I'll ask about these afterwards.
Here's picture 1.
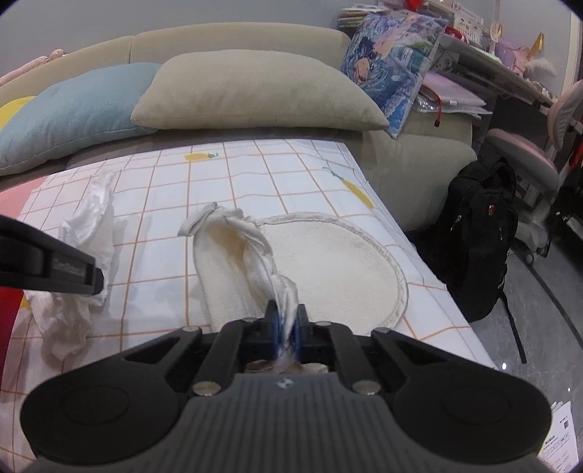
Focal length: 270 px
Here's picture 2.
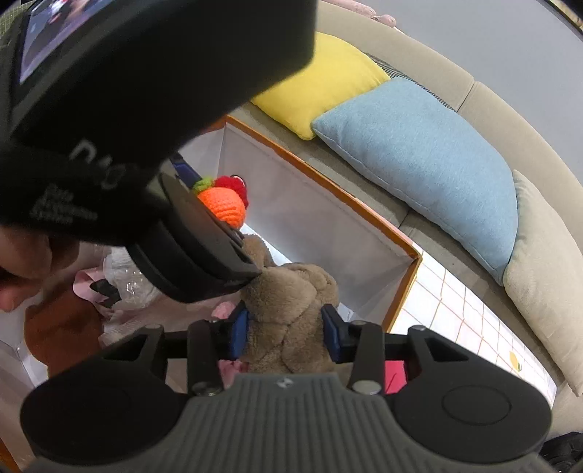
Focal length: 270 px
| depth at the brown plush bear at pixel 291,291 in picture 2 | 13 cm |
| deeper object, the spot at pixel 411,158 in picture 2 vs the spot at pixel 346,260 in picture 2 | the spot at pixel 411,158 in picture 2 |
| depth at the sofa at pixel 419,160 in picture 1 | 56 cm |
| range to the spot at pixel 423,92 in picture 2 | 53 cm |
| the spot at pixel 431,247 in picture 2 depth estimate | 42 cm |
